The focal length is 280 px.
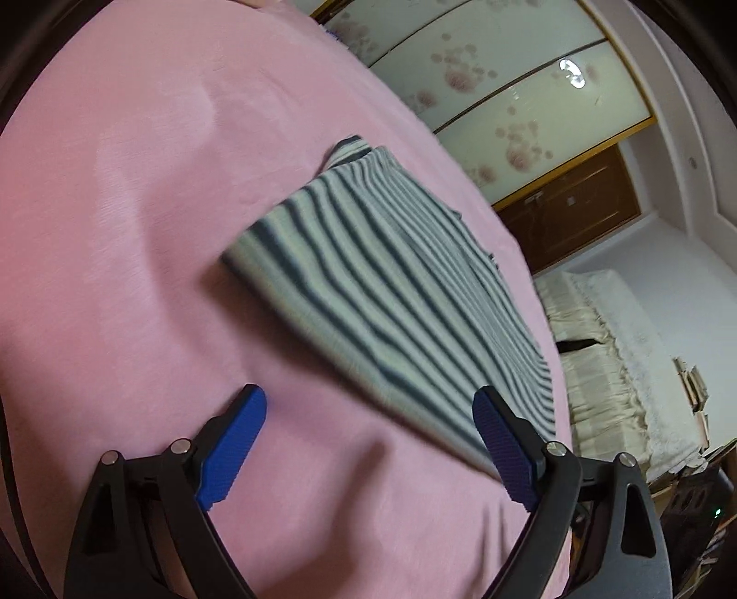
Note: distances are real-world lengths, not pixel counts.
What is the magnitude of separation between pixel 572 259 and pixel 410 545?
3.276 metres

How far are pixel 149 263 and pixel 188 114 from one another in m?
0.125

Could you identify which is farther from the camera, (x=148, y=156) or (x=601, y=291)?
(x=601, y=291)

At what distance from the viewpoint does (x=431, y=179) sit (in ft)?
1.695

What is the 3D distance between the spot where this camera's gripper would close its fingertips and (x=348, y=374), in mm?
10

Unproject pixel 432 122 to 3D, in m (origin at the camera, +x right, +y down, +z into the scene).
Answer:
(0.461, -1.341, 1.637)

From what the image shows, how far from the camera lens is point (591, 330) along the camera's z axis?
1.245m

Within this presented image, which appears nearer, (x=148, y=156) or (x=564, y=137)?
(x=148, y=156)

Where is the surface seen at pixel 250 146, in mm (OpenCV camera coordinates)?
(-81, -116, 162)

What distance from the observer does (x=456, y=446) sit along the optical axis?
166 millimetres

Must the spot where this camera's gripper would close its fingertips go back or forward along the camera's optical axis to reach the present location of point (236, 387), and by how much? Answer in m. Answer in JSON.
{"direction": "back", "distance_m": 0.037}

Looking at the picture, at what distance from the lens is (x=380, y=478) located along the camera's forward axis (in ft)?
0.393

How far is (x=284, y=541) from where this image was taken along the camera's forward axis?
0.075m

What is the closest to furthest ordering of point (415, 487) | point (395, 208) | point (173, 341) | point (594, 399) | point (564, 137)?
point (173, 341)
point (415, 487)
point (395, 208)
point (594, 399)
point (564, 137)

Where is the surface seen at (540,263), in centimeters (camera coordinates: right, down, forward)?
(189.0, -53.6, 266.4)

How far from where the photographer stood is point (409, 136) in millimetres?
642

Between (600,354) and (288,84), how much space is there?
1.636 metres

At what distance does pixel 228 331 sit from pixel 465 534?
7.59 inches

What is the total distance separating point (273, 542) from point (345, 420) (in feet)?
0.208

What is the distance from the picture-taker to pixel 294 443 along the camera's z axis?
9.9 centimetres

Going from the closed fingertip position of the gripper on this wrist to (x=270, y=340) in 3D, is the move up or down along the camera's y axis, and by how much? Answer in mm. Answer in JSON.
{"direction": "up", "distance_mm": 23}

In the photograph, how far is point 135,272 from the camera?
81mm

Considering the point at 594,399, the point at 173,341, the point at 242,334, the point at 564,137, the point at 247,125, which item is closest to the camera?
the point at 173,341

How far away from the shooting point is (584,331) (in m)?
1.258

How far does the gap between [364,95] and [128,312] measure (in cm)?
72.3

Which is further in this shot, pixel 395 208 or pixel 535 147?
pixel 535 147

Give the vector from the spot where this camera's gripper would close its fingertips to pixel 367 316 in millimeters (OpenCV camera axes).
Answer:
(1, -33, 20)
